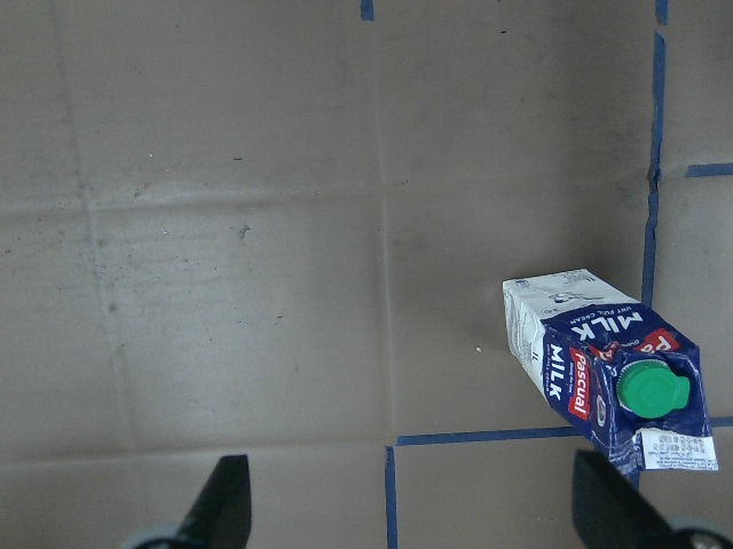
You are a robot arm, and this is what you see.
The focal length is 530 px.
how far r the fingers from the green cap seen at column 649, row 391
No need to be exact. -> About 19 centimeters.
